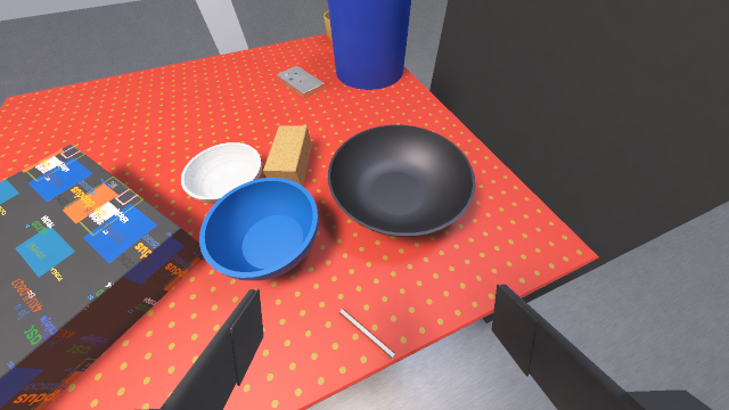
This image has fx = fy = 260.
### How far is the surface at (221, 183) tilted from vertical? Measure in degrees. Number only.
89

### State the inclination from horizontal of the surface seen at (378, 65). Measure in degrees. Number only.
89

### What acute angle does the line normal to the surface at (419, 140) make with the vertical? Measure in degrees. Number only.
58

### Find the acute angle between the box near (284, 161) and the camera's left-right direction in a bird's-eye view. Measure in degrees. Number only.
88

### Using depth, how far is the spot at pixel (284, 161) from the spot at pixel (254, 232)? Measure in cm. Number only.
9.2

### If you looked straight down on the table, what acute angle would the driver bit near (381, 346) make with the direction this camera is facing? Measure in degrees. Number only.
51

